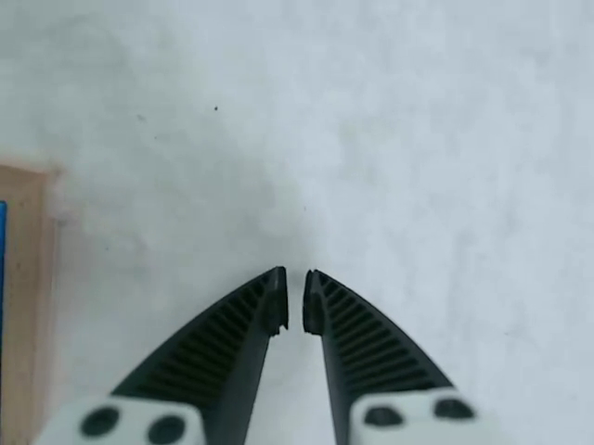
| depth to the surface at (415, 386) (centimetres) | 8 |
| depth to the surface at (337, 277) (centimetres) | 13 |
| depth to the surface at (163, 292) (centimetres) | 13 |
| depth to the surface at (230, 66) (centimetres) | 11 |
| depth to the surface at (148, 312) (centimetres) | 13 |
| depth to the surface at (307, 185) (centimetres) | 12 |
